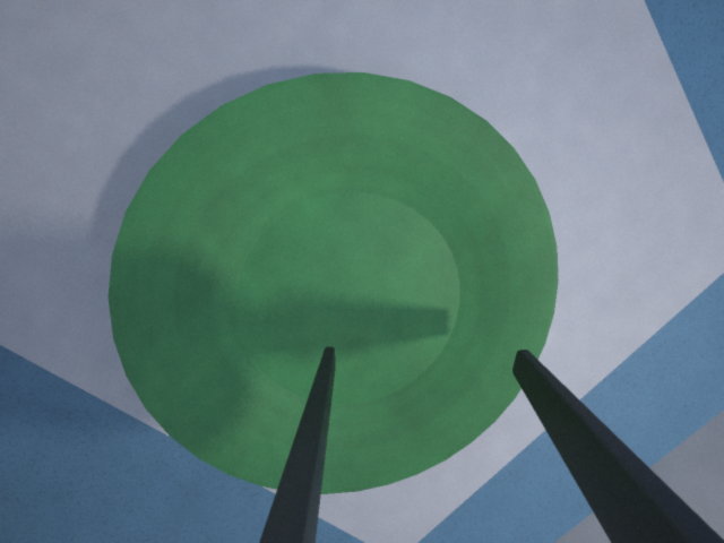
[INFO] wrist image vertical delta from the tool axis to the plate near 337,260: up: 4.3 cm
[INFO] L/R of point 593,199 w.r.t. gripper: right
[INFO] fingertip move to point 268,215: left: 7.8 cm, then up: 6.9 cm, then forward: 2.3 cm
